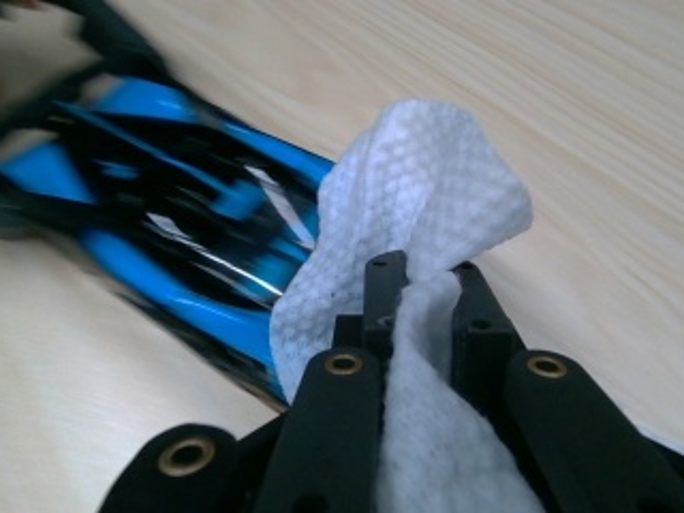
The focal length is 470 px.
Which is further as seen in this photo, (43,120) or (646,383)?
(43,120)

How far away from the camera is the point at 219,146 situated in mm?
141

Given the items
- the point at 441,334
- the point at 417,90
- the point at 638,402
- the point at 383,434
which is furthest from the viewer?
the point at 417,90

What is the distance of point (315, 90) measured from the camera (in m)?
0.20

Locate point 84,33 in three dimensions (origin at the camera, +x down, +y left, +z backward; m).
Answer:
(-0.079, 0.091, -0.170)

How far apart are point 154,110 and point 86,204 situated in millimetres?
39

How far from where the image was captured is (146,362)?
5.23 inches

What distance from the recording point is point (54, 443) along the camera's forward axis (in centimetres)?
12.2

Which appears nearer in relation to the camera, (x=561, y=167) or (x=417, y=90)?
(x=561, y=167)

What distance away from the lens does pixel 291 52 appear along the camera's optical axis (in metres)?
0.21

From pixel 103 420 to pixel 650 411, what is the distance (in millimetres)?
142

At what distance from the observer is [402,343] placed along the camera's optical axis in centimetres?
7.5

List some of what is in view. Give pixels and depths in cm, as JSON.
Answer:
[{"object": "white wet wipe", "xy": [422, 204], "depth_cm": 9.8}]

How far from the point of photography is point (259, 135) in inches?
5.70

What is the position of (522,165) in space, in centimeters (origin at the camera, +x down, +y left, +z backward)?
(-3.3, -6.5, -16.3)

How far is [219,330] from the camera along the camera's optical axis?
0.367 feet

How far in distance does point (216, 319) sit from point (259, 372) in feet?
0.09

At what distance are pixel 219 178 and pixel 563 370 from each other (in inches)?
4.07
